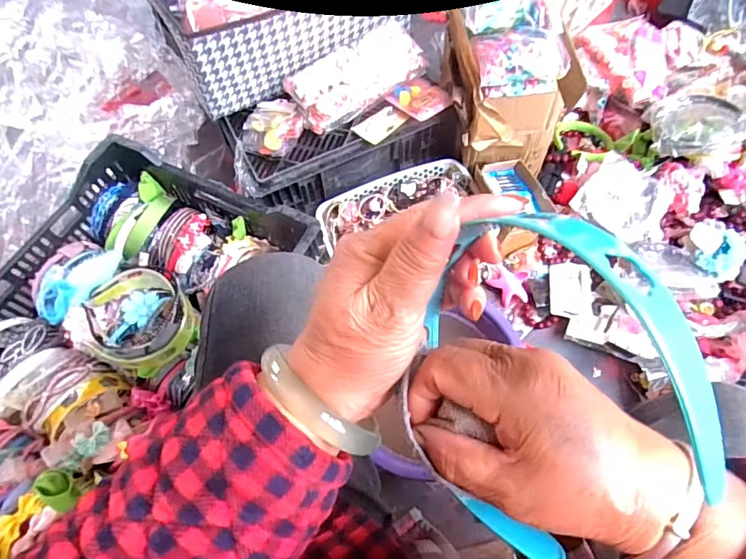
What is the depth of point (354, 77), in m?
0.77
